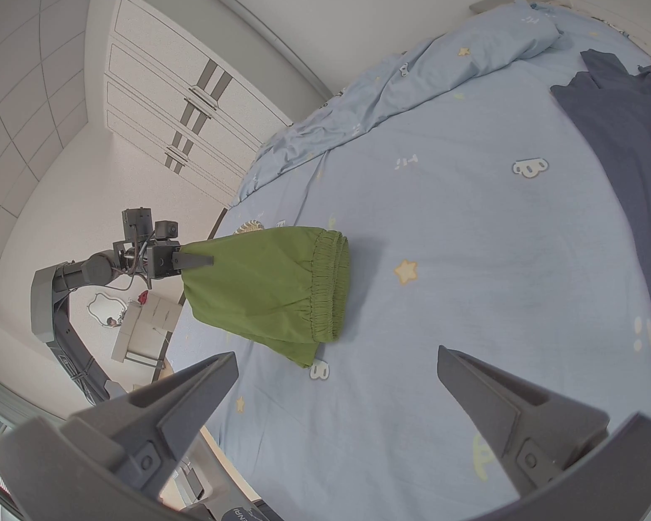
closer: the surface at [460, 80] or the surface at [198, 133]: the surface at [460, 80]
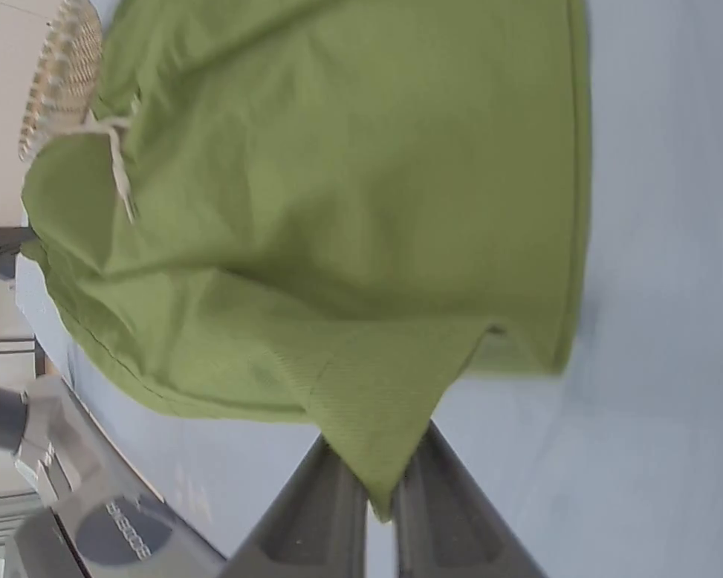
closer: the surface at [224, 208] or the surface at [644, 87]: the surface at [644, 87]
